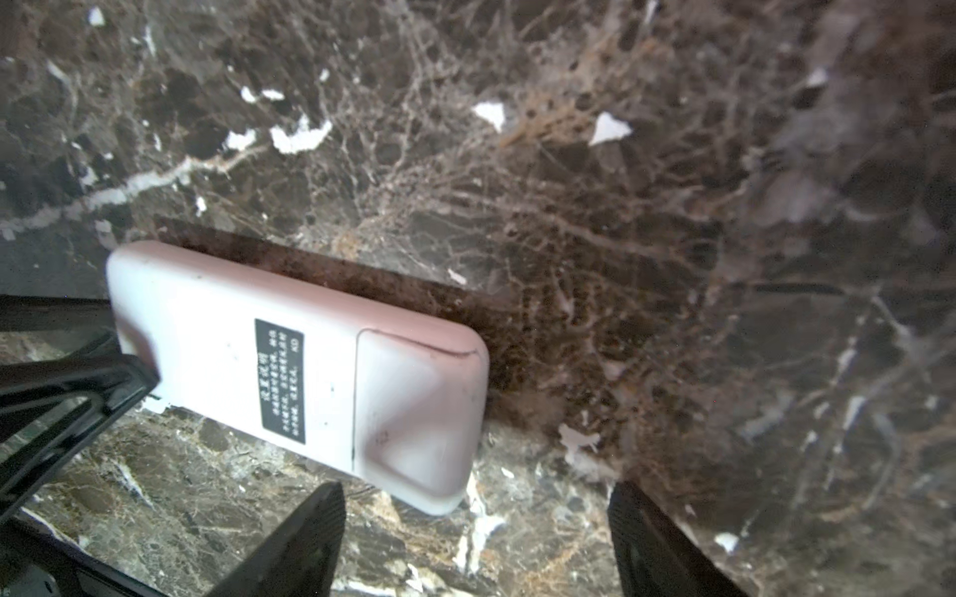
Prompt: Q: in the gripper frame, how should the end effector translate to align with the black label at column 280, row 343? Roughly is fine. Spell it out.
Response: left by six centimetres, up by four centimetres

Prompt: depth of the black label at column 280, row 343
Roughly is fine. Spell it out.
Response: ten centimetres

